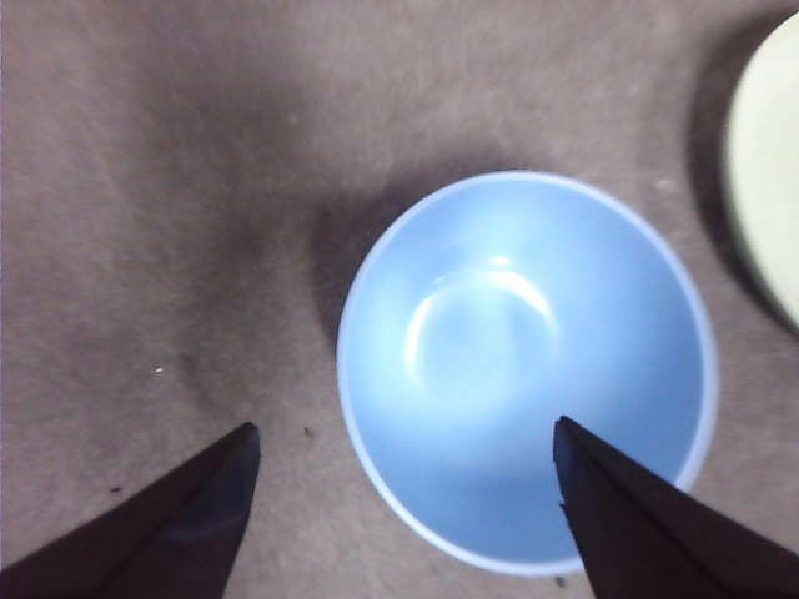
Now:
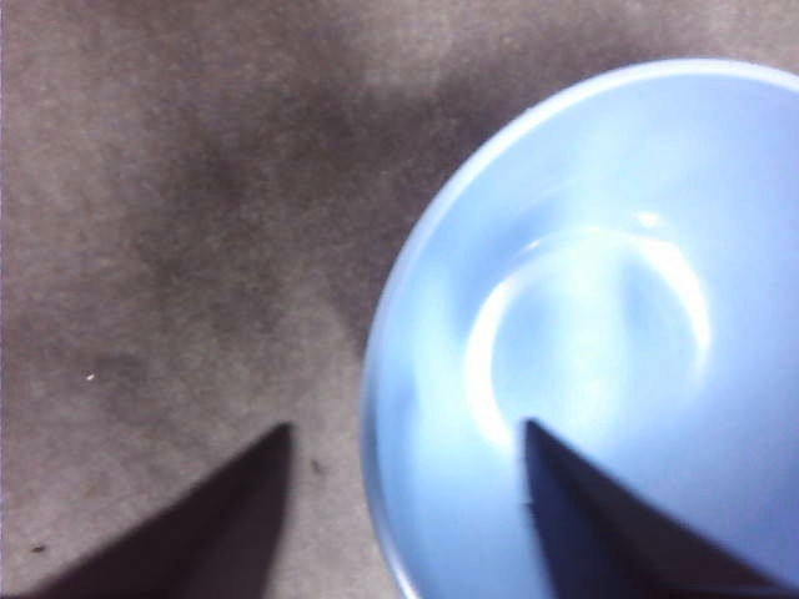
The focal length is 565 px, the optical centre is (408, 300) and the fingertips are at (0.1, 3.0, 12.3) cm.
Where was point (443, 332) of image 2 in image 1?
[389, 328]
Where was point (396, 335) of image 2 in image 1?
[358, 328]
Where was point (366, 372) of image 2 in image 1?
[339, 355]
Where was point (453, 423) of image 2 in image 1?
[398, 388]
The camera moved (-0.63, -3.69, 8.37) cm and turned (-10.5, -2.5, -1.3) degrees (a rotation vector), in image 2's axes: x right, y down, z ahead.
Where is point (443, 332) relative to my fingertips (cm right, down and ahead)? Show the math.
Match in image 1: (389, 328)
Lens distortion: small
With the camera's turn undone = (389, 328) rotated by (10.5, 2.5, 1.3) degrees = (414, 224)
Parallax in y = 224 − 332 = -108 px
Pixels from centre = 224 − 300 = -76 px
Depth = (focal length × move down − pixels from centre × move ahead) ÷ parallax = (565 × (-3.69) − (-76) × 8.37) ÷ (-108) = (-2084.85 − (-636.12)) ÷ (-108) = -1448.73 ÷ (-108) = 13.4 cm
Right of the camera = (x − centre x) × depth ÷ focal length = (443 − 408) × 13.4 ÷ 565 = 0.8 cm
Down from the camera = (y − centre y) × depth ÷ focal length = (332 − 300) × 13.4 ÷ 565 = 0.8 cm
Offset = (right, down, depth) − fingertips = (0.8, 0.8, 13.4) − (0.1, 3.0, 12.3) = (0.7, -2.2, 1.1) cm
Is that point where the fingertips would close? no
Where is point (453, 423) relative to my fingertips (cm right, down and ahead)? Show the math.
Match in image 1: (398, 388)
Lens distortion: small
With the camera's turn undone = (398, 388) rotated by (10.5, 2.5, 1.3) degrees = (422, 284)
Parallax in y = 284 − 423 = -139 px
Pixels from centre = 284 − 300 = -16 px
Depth = (focal length × move down − pixels from centre × move ahead) ÷ parallax = (565 × (-3.69) − (-16) × 8.37) ÷ (-139) = (-2084.85 − (-133.92)) ÷ (-139) = -1950.93 ÷ (-139) = 14.0 cm
Right of the camera = (x − centre x) × depth ÷ focal length = (453 − 408) × 14.0 ÷ 565 = 1.1 cm
Down from the camera = (y − centre y) × depth ÷ focal length = (423 − 300) × 14.0 ÷ 565 = 3.0 cm
Offset = (right, down, depth) − fingertips = (1.1, 3.0, 14.0) − (0.1, 3.0, 12.3) = (1.0, 0.0, 1.7) cm
Is that point where the fingertips would close? no
